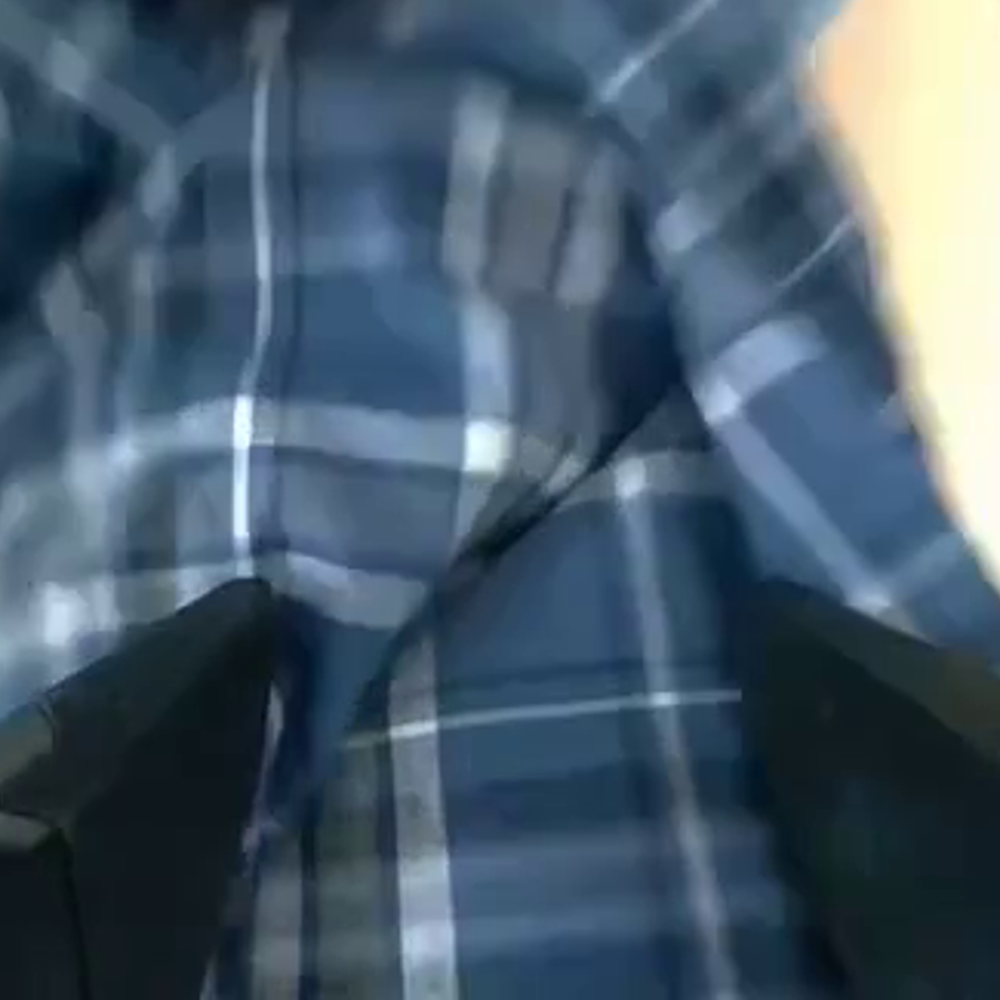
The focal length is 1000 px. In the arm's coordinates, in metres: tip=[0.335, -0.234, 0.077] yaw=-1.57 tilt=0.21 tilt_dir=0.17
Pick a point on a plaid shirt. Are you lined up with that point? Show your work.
Plaid shirt: pixel (453, 389)
Where the gripper would land: (521, 629)
Error right in the image ≈ -0.008 m
Error up in the image ≈ 0.026 m
Image right, in the arm's axes = (cos(yaw), sin(yaw)) = (cos(-1.57), sin(-1.57)) = (0.001, -1.000)
Image up, in the arm's axes = (-sin(yaw), cos(yaw)) = (1.000, 0.001)
Move = error right * image right + error up * image up = -0.008 * (0.001, -1.000) + 0.026 * (1.000, 0.001) = (0.026, 0.008) m
New position = tip + move = (0.335, -0.234) + (0.026, 0.008) = (0.361, -0.226) m
Distance to move = sqrt(0.026^2 + 0.008^2) = 0.027 m
Lined up (within 0.02 m)? 0.027 >= 0.02, so no
